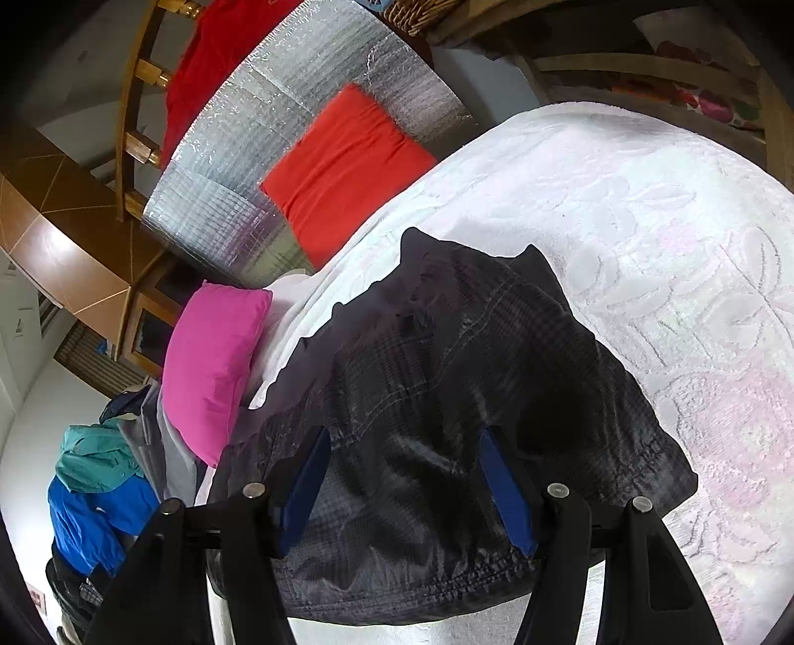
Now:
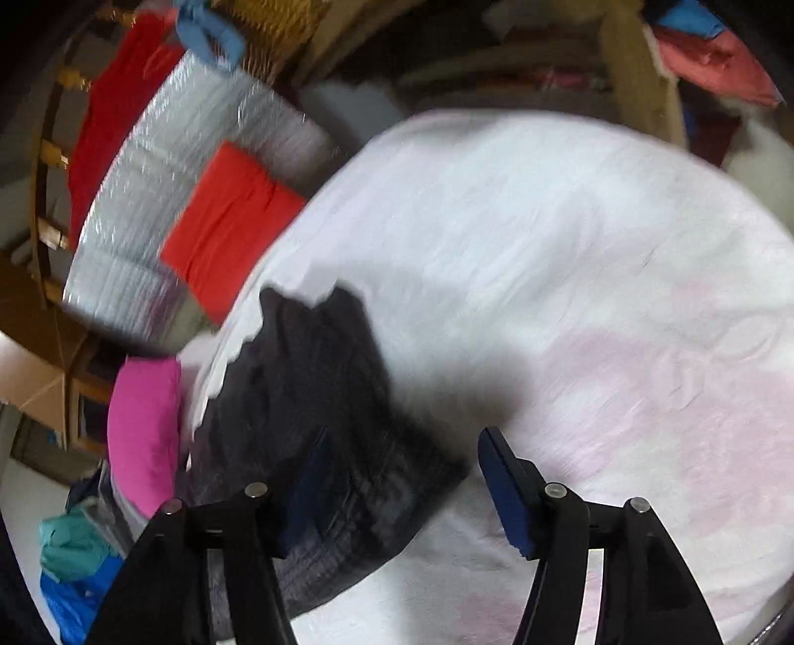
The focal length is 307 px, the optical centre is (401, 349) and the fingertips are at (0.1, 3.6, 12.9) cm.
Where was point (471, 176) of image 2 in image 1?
[654, 178]
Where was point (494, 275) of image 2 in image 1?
[691, 288]
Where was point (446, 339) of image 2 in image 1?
[647, 342]
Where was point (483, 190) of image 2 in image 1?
[671, 198]
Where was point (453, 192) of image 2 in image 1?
[637, 189]
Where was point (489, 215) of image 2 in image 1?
[681, 226]
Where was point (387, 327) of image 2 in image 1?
[577, 309]
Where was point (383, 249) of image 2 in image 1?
[562, 225]
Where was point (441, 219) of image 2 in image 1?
[628, 214]
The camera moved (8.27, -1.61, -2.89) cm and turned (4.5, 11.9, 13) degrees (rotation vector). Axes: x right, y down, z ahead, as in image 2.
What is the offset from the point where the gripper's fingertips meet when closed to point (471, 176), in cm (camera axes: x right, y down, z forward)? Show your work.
In image 1: (654, 178)
Lens distortion: too large to triangulate
Depth ≈ 24.9 cm
Right of the camera ≈ 6.5 cm
Down from the camera ≈ -16.2 cm
Offset = (right, down, depth) − fingertips = (6.5, -16.2, 24.9) − (0.1, 3.6, 12.9) = (6.4, -19.8, 12.0) cm
Is that point where the fingertips would close? no
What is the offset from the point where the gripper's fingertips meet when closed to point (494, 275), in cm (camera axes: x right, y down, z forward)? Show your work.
In image 1: (691, 288)
Lens distortion: too large to triangulate
Depth ≈ 19.3 cm
Right of the camera ≈ 6.1 cm
Down from the camera ≈ -4.9 cm
Offset = (right, down, depth) − fingertips = (6.1, -4.9, 19.3) − (0.1, 3.6, 12.9) = (6.0, -8.5, 6.4) cm
Is that point where the fingertips would close? no
